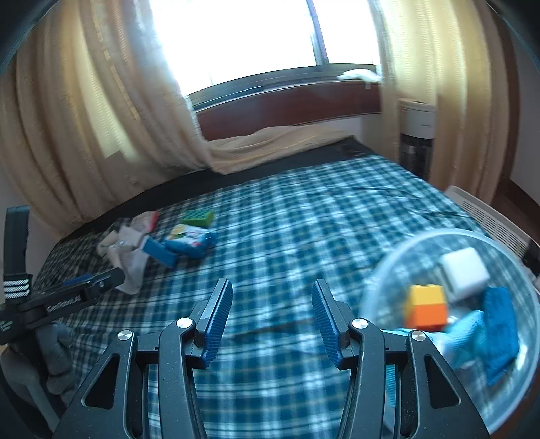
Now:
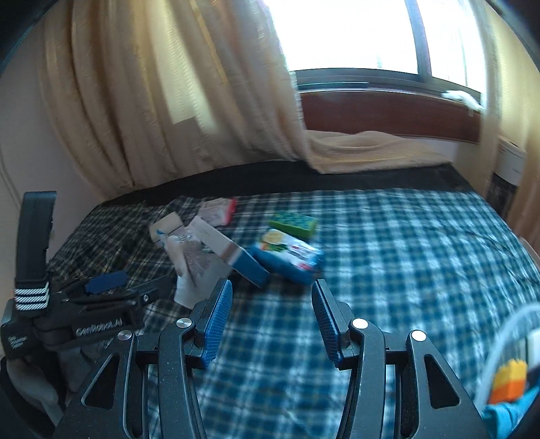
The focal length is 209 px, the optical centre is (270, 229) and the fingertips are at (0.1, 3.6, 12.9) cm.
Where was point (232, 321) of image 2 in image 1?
[155, 295]
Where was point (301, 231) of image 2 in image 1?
[201, 221]
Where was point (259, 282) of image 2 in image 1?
[171, 264]
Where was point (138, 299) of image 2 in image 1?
[94, 283]
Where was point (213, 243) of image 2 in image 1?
[138, 244]
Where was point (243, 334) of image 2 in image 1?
[161, 302]
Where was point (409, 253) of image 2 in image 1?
[289, 217]
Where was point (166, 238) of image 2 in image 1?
[107, 249]
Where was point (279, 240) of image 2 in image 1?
[182, 231]
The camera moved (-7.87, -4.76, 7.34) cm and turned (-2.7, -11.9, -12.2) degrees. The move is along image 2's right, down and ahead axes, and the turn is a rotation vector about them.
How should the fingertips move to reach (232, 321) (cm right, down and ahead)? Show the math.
In image 1: (155, 295)
Lens distortion: large, but it has little effect on this depth
Corrected for the turn = (155, 295) rotated by (2.7, 11.9, 12.2) degrees = (198, 260)
Shift in y = 260 − 321 = -61 px
Pixels from centre = 260 − 229 = 31 px
Depth = (focal length × move down − pixels from centre × move ahead) ÷ shift = (209 × (-4.76) − 31 × 7.34) ÷ (-61) = (-994.84 − 227.54) ÷ (-61) = -1222.38 ÷ (-61) = 20.0 cm
Right of the camera ≈ -4.0 cm
Down from the camera ≈ 9.7 cm
Offset = (right, down, depth) − fingertips = (-4.0, 9.7, 20.0) − (0.1, 3.6, 12.9) = (-4.1, 6.1, 7.1) cm
Between the fingers? no
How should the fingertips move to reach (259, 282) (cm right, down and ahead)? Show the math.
In image 1: (171, 264)
Lens distortion: small
Corrected for the turn = (171, 264) rotated by (2.7, 11.9, 12.2) degrees = (216, 236)
Shift in y = 236 − 282 = -46 px
Pixels from centre = 236 − 229 = 7 px
Depth = (focal length × move down − pixels from centre × move ahead) ÷ shift = (209 × (-4.76) − 7 × 7.34) ÷ (-46) = (-994.84 − 51.38) ÷ (-46) = -1046.22 ÷ (-46) = 22.7 cm
Right of the camera ≈ -1.2 cm
Down from the camera ≈ 6.0 cm
Offset = (right, down, depth) − fingertips = (-1.2, 6.0, 22.7) − (0.1, 3.6, 12.9) = (-1.3, 2.4, 9.8) cm
Between the fingers? no
